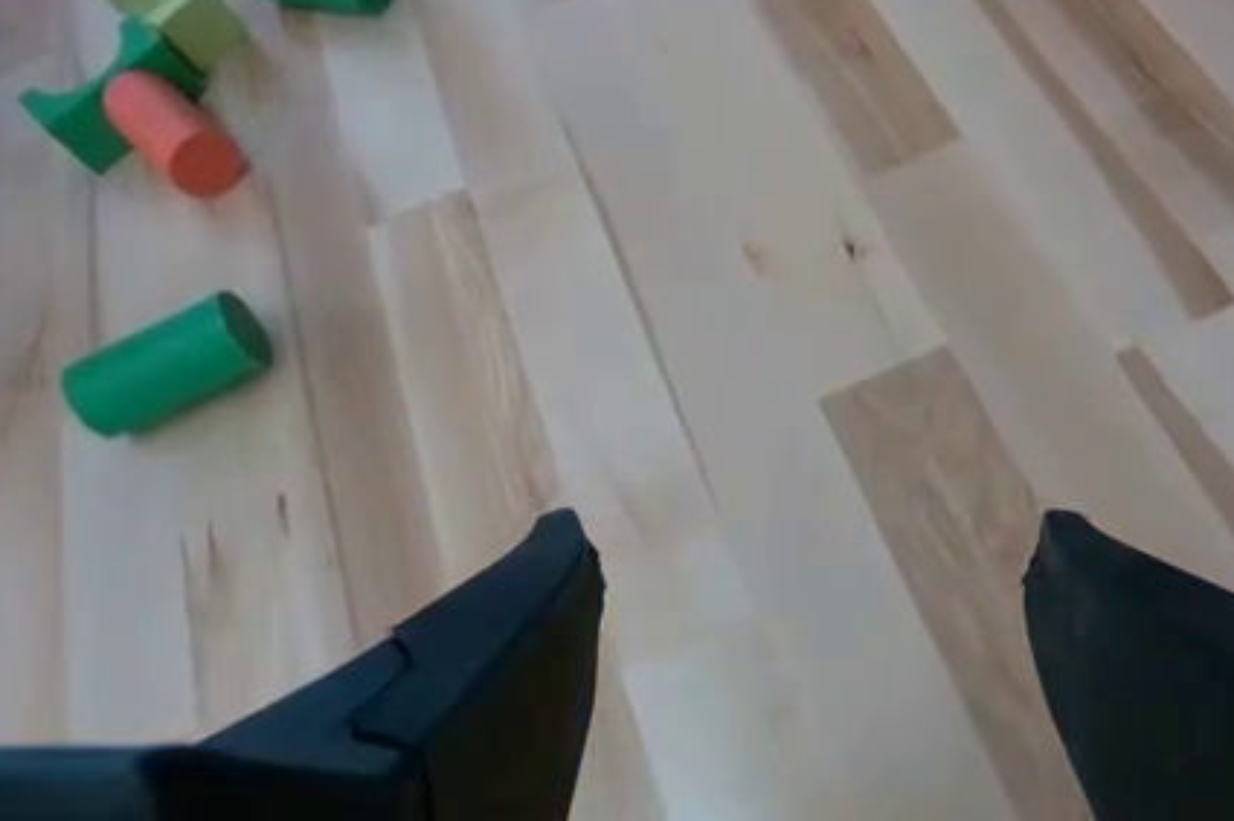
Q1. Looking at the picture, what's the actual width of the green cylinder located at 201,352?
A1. 3.1cm

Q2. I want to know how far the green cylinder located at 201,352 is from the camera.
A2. 32.5cm

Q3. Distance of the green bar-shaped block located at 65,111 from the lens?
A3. 38.4cm

